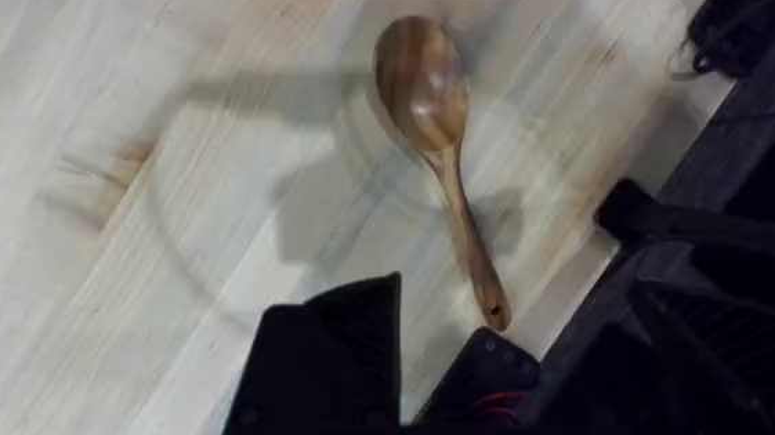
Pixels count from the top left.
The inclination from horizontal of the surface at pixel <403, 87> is 24°.
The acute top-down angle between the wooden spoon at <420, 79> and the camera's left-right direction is 69°.
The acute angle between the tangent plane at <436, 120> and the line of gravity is 73°.
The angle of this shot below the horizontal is 78°.
